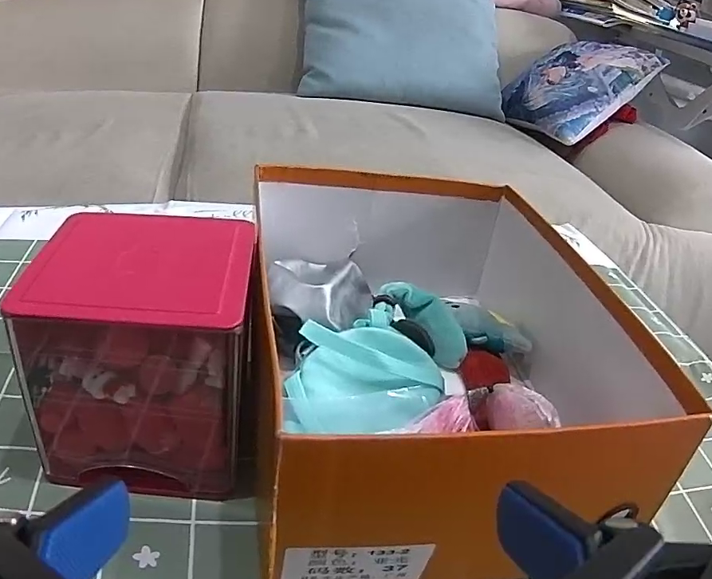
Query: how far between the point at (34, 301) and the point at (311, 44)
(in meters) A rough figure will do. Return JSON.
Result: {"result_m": 1.04}
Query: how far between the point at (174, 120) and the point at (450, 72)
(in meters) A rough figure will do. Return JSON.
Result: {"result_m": 0.58}
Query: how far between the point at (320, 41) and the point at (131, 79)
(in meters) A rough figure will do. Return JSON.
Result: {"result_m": 0.42}
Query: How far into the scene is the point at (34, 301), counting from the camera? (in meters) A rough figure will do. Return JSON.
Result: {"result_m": 0.25}
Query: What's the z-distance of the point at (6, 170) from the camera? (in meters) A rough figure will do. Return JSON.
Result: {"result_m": 0.70}
